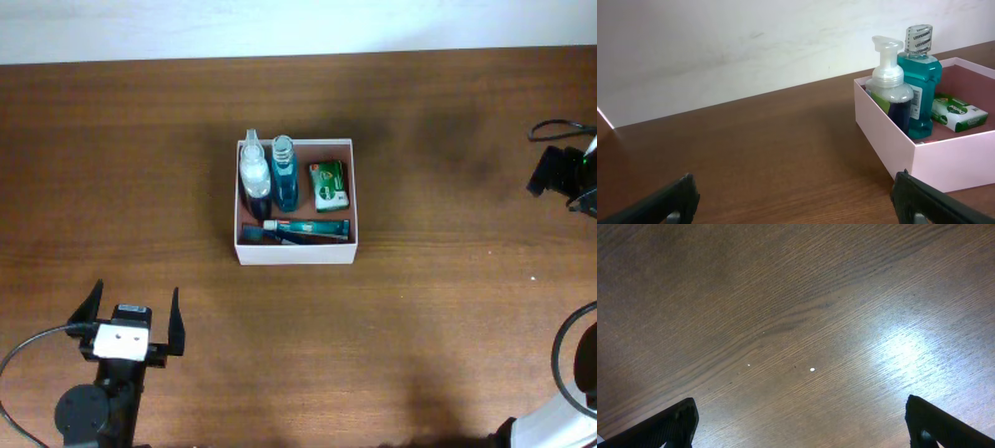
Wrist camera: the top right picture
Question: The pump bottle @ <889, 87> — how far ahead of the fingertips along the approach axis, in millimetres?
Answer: About 202 millimetres along the axis.

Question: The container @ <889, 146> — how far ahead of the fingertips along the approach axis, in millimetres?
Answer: About 150 millimetres along the axis.

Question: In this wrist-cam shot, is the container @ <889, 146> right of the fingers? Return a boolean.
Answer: True

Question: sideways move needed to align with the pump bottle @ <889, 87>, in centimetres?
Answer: Looks like 13.2 centimetres to the right.

